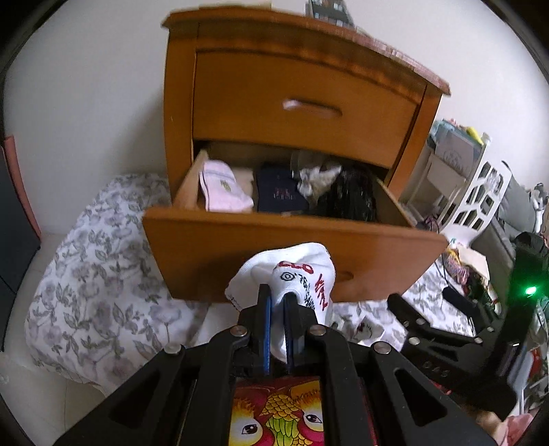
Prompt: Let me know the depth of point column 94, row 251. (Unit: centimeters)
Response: 40

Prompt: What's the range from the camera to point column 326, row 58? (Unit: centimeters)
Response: 22

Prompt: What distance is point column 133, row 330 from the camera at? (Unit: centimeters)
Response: 31

